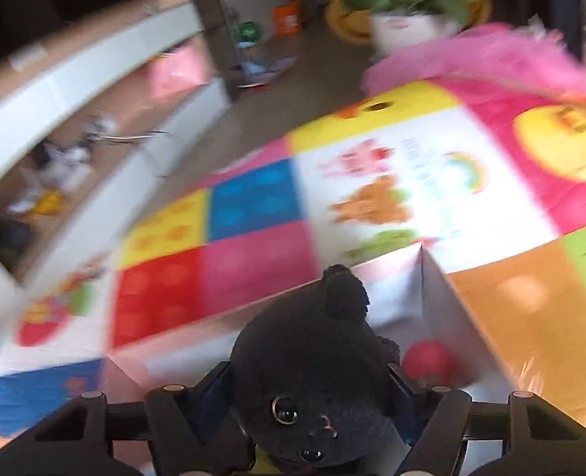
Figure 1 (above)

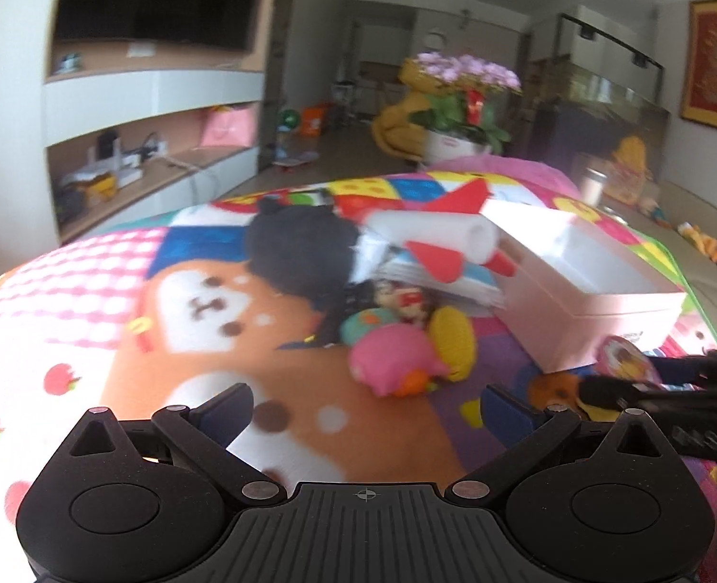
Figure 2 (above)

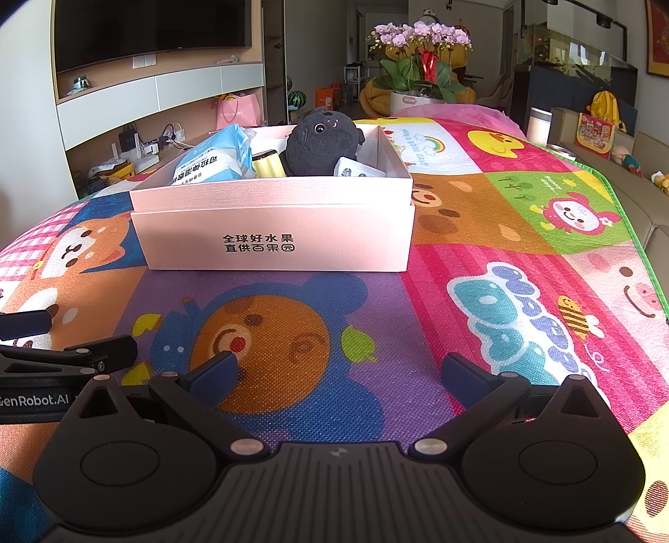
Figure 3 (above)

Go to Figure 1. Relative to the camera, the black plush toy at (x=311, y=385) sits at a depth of 12 cm.
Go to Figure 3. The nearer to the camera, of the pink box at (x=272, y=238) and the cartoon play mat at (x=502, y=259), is the pink box.
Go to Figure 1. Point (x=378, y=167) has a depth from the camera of 35 cm.
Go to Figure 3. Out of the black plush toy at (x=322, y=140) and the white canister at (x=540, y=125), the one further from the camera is the white canister.
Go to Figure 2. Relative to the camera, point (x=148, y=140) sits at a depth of 152 cm.
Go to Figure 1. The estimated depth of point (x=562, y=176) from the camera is 28 cm.
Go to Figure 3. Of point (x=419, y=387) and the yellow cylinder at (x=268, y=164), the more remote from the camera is the yellow cylinder at (x=268, y=164).
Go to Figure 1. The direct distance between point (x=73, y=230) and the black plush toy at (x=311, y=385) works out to 138 cm.
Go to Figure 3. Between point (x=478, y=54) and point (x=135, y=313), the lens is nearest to point (x=135, y=313).
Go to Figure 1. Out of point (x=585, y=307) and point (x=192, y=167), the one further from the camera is point (x=192, y=167).
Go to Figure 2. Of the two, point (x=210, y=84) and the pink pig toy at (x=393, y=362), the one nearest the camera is the pink pig toy at (x=393, y=362).
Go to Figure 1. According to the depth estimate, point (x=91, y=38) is 141 cm from the camera.
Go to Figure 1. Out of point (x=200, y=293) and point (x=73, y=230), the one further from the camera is point (x=73, y=230).
